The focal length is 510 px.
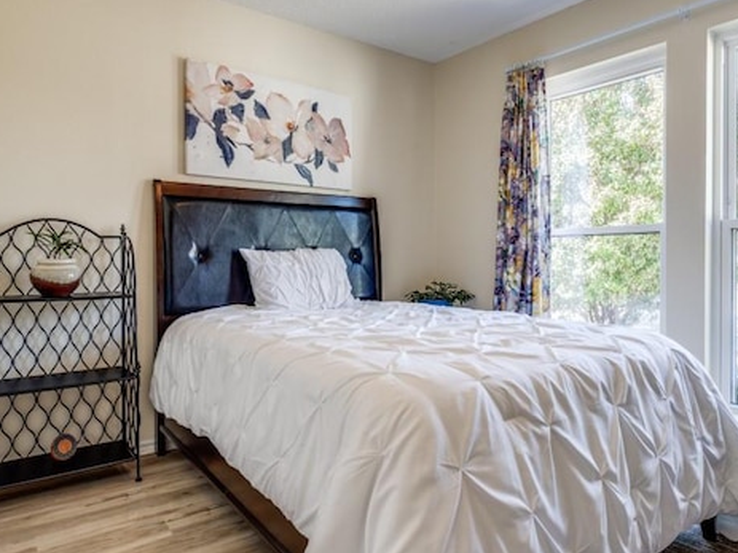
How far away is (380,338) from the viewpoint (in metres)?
1.86

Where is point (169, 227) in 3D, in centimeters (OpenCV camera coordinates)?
(-112, -28, 276)

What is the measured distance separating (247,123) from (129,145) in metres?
0.72

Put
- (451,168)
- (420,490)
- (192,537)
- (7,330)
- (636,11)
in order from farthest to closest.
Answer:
(451,168)
(636,11)
(7,330)
(192,537)
(420,490)

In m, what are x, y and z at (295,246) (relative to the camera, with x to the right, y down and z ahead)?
(-0.48, -0.20, 3.25)

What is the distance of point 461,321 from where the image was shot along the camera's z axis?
7.73ft

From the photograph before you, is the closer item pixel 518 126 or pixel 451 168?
pixel 518 126

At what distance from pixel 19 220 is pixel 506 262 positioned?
9.47 ft

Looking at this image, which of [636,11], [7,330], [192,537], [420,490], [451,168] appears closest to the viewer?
[420,490]

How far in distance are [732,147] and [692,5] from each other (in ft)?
2.54

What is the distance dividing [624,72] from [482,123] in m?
0.99

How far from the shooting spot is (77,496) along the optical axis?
2.26 m

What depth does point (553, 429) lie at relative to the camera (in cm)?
142

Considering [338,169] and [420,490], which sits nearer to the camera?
[420,490]

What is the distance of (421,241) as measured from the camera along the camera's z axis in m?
4.13

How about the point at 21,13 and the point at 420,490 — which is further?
the point at 21,13

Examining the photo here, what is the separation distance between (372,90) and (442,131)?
715mm

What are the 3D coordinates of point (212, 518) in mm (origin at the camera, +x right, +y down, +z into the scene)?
(-650, 998, 2106)

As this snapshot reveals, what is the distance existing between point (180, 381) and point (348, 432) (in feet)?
4.53

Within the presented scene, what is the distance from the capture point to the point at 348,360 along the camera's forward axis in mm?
1501

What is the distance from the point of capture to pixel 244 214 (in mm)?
3030

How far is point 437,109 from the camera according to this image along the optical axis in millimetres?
4192

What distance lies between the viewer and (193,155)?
2.88 meters
